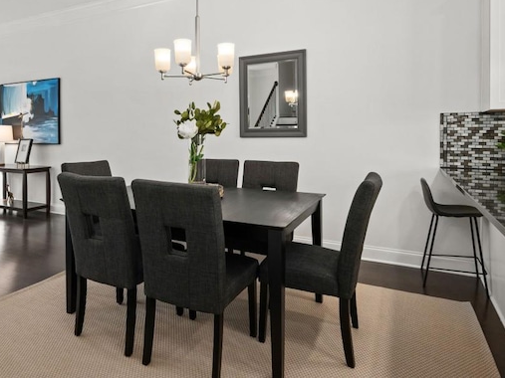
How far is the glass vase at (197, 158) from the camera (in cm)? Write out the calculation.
Opposite edges: (198, 133), (193, 182)
True size ≈ 32.5 cm
Size in pixels = √((198 − 193)² + (182 − 133)²) = 49 px
Focal length ≈ 390 px
Depth = focal length × true size ÷ size in pixels = 390 × 32.5 ÷ 49 = 258.7 cm
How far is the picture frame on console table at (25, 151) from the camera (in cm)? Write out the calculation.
Opposite edges: (26, 138), (21, 164)
True size ≈ 38.8 cm
Size in pixels = √((26 − 21)² + (164 − 138)²) = 26 px
Depth = focal length × true size ÷ size in pixels = 390 × 38.8 ÷ 26 = 582.0 cm
